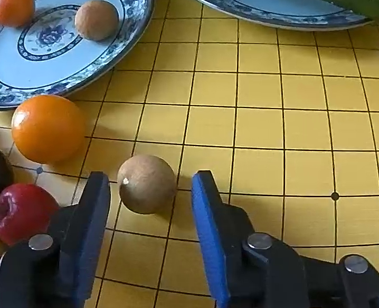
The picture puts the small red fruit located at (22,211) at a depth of 116 mm.
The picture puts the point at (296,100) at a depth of 160 mm.
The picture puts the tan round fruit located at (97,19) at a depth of 170 mm.
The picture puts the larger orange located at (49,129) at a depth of 134 mm.
